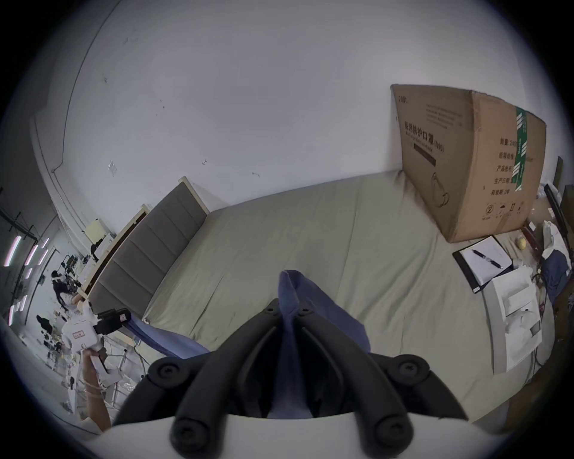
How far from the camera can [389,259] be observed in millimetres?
483

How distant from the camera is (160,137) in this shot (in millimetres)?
935

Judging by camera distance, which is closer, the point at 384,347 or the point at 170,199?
the point at 384,347

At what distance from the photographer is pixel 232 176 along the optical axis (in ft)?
3.671

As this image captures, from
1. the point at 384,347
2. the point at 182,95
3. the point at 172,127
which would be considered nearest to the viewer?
the point at 384,347

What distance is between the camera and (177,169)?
1.130 meters

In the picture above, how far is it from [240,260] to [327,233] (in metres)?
0.405

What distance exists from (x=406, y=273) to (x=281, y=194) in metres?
0.847

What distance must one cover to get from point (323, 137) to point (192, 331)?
112.7 centimetres

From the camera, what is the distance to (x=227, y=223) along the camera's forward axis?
106.7cm

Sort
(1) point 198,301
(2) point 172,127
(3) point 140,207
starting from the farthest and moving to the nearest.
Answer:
(3) point 140,207 → (2) point 172,127 → (1) point 198,301

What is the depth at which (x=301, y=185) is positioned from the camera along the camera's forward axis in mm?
1076

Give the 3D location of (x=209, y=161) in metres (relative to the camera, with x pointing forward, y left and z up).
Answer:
(1.057, 0.542, 0.481)

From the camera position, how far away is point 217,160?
104.5 centimetres

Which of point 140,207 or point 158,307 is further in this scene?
point 140,207

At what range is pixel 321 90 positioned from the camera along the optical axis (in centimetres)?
65.8

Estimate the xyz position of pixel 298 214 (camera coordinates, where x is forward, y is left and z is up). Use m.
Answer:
(0.848, -0.058, 0.079)

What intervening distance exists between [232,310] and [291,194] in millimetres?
725

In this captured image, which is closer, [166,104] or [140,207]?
[166,104]

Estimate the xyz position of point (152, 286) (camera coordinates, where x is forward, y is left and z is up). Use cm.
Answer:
(80.6, 83.2, -35.0)

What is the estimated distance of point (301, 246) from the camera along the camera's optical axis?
0.680 meters

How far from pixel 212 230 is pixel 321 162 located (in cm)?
83.2

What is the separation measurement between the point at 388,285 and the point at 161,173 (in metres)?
1.717
